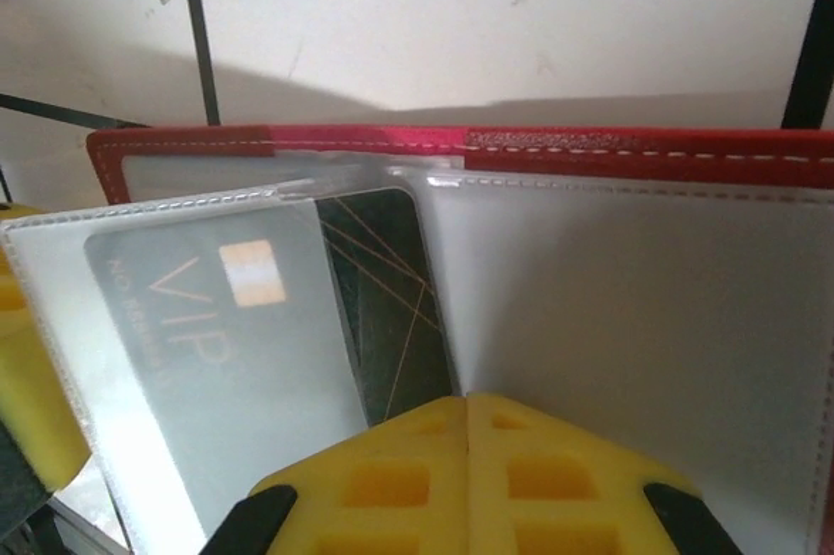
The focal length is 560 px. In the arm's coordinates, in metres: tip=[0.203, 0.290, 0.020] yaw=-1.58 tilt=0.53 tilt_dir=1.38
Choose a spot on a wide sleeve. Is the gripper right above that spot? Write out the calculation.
Wide sleeve: at (640, 344)
Spot straight below the gripper: (485, 403)
Gap right in the image ≈ 0.025 m
Gap up in the image ≈ 0.019 m
Image right, in the arm's axes = (cos(yaw), sin(yaw)) = (cos(-1.58), sin(-1.58)) = (-0.009, -1.000)
Image up, in the arm's axes = (-sin(yaw), cos(yaw)) = (1.000, -0.009)
Move = gap right × image right + gap up × image up = 0.025 × (-0.009, -1.000) + 0.019 × (1.000, -0.009) = (0.019, -0.025) m
Goal = tip + move = (0.203, 0.290) + (0.019, -0.025) = (0.222, 0.265) m
Length of the move = √(0.019² + (-0.025)²) = 0.031 m
Lined up (within 0.02 m)? 0.031 ≥ 0.02, so no
